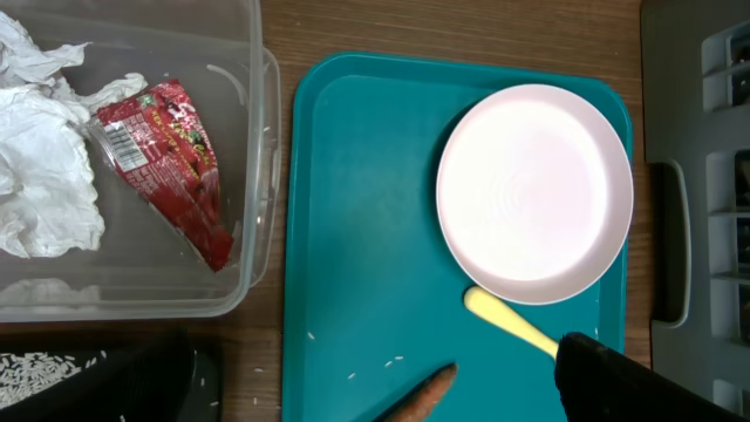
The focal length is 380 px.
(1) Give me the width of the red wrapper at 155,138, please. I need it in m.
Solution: 0.052 meters.
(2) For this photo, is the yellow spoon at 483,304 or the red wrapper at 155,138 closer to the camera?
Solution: The red wrapper.
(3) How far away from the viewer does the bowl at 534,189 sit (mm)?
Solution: 341 millimeters.
